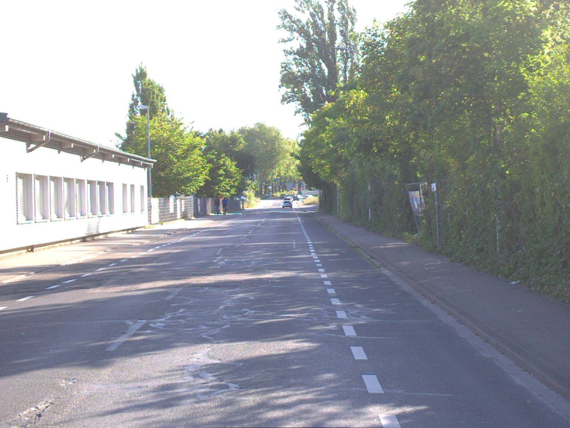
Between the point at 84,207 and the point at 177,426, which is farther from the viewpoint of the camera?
the point at 84,207

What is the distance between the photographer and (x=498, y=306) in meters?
16.2

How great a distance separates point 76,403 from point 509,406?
3.19 metres

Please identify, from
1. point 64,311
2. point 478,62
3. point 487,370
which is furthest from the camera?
point 478,62

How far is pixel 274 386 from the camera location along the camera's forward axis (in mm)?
9761

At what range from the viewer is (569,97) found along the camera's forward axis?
17122mm

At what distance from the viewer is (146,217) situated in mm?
62722

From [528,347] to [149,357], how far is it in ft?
12.2

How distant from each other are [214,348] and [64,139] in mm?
30138

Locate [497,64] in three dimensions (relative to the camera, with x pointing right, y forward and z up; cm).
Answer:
(365, 2094, 255)

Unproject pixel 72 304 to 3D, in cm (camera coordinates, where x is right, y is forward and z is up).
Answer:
(-307, 1764, -129)

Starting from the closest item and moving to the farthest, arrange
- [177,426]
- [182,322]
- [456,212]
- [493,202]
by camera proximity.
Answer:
[177,426]
[182,322]
[493,202]
[456,212]

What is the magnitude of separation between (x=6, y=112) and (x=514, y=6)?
52.7ft

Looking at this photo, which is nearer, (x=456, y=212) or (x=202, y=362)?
(x=202, y=362)

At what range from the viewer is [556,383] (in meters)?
10.1

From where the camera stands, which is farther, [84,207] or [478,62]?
[84,207]

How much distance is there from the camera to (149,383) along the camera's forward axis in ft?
32.9

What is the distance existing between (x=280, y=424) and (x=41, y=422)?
5.41 ft

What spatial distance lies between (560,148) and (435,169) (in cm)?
1877

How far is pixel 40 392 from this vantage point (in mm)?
9450

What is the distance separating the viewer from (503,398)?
9357mm

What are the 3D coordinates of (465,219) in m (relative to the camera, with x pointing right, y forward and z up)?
(4.26, 28.78, -0.13)

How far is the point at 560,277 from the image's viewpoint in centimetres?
1845
